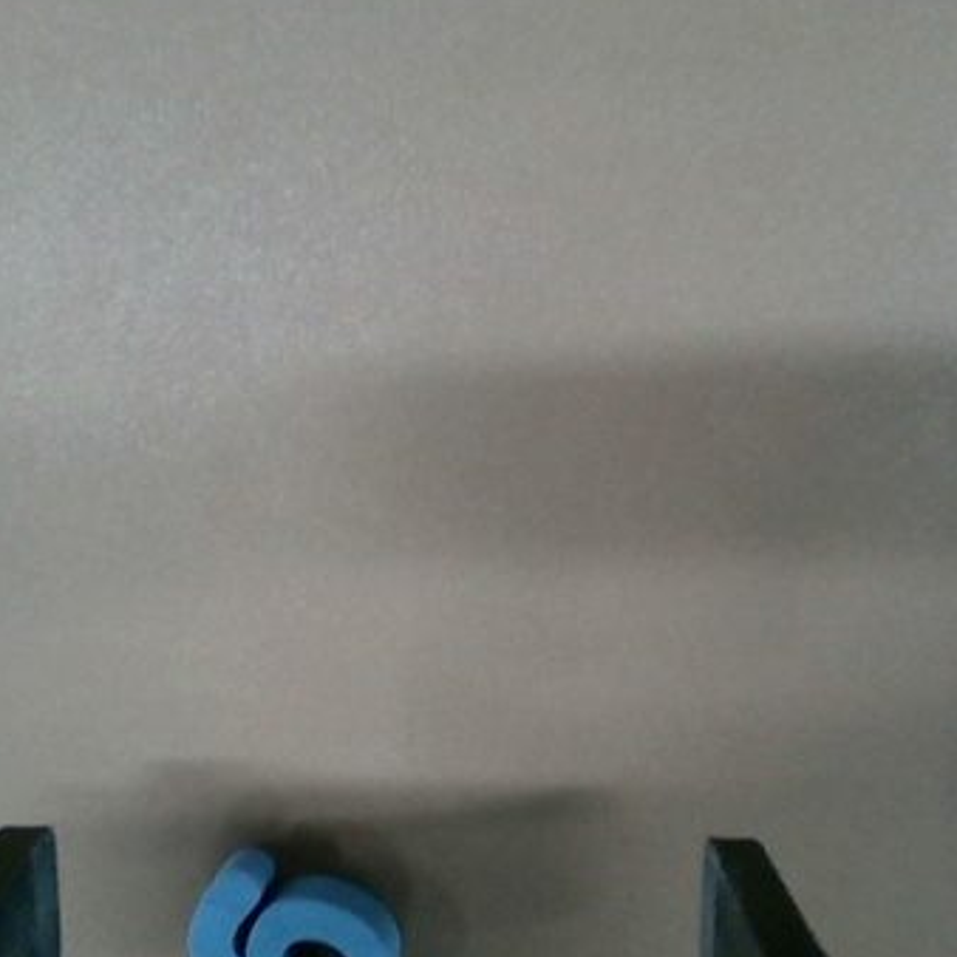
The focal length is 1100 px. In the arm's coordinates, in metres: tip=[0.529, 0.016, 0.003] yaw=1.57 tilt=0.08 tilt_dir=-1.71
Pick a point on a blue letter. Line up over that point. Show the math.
Blue letter: at (295, 949)
Spot straight below the gripper: (391, 857)
Offset right in the image: about -0.015 m
Offset up in the image: about -0.015 m
Image right, in the arm's axes = (cos(yaw), sin(yaw)) = (cos(1.57), sin(1.57)) = (0.001, 1.000)
Image up, in the arm's axes = (-sin(yaw), cos(yaw)) = (-1.000, 0.001)
Move = offset right * image right + offset up * image up = -0.015 * (0.001, 1.000) + (-0.015) * (-1.000, 0.001) = (0.015, -0.015) m
Target = tip + move = (0.529, 0.016) + (0.015, -0.015) = (0.544, 0.001) m
Distance to move = sqrt(0.015^2 + (-0.015)^2) = 0.021 m
Lined up to begin with (within 0.02 m)? 0.021 >= 0.02, so no
